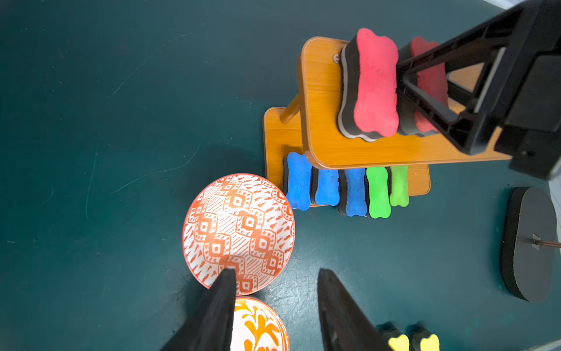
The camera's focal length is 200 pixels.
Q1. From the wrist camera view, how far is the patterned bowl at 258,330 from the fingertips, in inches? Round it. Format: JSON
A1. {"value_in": 6}

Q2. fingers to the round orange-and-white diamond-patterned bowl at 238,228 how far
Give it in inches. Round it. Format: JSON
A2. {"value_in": 6}

